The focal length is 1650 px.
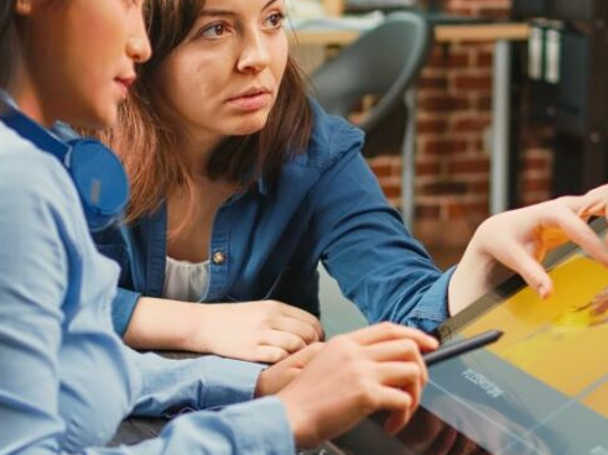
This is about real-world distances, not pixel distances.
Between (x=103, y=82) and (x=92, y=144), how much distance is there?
0.14 ft

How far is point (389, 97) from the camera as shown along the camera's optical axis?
14.0 ft

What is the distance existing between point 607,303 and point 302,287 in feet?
2.01

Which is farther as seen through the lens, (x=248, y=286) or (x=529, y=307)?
(x=248, y=286)

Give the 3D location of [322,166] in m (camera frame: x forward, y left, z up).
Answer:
(1.81, -0.02, 0.07)

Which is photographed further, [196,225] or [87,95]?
[196,225]

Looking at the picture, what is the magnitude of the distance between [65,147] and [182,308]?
0.51 metres

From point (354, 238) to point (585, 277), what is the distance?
1.63 feet

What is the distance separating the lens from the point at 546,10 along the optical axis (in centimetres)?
550

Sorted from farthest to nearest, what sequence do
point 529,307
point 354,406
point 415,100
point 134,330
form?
point 415,100 > point 134,330 > point 529,307 > point 354,406

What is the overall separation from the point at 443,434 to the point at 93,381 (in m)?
0.28

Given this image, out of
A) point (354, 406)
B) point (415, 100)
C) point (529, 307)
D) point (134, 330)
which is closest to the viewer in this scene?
point (354, 406)

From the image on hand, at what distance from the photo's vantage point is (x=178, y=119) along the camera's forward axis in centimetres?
174

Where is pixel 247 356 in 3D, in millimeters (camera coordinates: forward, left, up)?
(1520, 53, -120)

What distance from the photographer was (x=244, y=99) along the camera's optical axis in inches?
65.4

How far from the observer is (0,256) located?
993 millimetres

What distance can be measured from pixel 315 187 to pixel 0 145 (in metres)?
0.79

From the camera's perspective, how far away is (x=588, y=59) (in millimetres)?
5252

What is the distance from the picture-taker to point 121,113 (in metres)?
1.73

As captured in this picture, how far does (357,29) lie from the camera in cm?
509

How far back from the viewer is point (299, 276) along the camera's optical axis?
1832 millimetres

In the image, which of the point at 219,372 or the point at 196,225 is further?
the point at 196,225

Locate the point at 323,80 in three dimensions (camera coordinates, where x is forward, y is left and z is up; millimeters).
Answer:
(4512, -54, 401)
